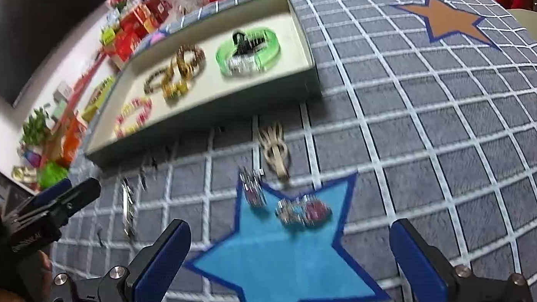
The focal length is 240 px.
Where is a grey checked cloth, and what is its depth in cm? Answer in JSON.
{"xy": [464, 137], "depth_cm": 14.4}
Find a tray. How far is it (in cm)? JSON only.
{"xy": [215, 97], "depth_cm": 17.9}
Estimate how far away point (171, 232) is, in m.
0.092
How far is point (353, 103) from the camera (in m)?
0.186
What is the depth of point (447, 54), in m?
0.189
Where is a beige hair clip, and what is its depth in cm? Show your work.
Position in the image: (270, 136)
Edges: (263, 155), (288, 149)
Size in pixels = sqrt((288 - 263)^2 + (155 - 149)^2) = 26 px
Real size ≈ 1.9 cm
Depth = focal length * real size / size in pixels = 240 * 1.9 / 26 = 17.5 cm
